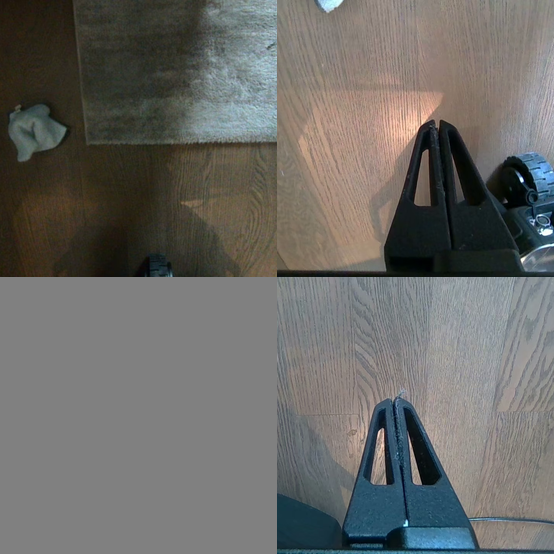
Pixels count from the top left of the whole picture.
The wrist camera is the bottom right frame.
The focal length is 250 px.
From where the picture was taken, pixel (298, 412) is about 44.4 cm away.
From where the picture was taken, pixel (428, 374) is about 44.5 cm away.
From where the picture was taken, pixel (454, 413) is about 47.9 cm away.
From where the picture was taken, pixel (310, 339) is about 39.7 cm away.
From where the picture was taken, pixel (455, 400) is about 47.0 cm away.
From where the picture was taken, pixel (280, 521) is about 40.7 cm away.
